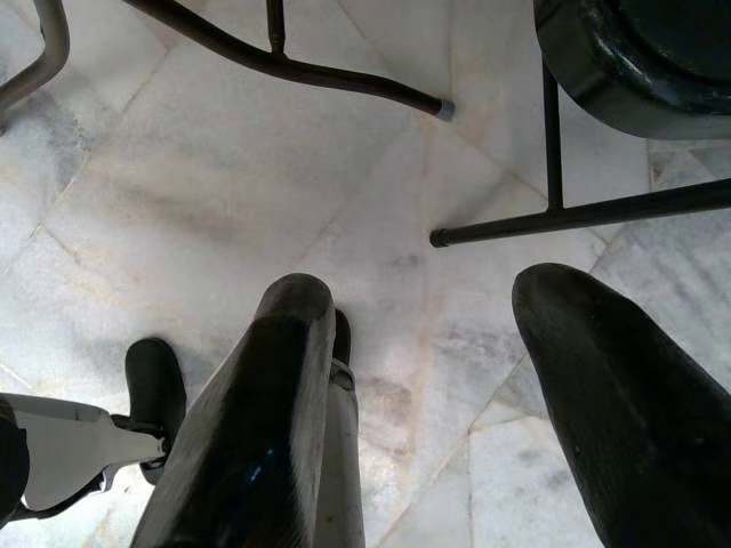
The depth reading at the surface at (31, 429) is 32.8 cm.
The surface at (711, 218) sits 63.4 cm from the camera.
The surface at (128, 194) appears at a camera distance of 62.5 cm.
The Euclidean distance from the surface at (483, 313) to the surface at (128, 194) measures 51.3 cm.
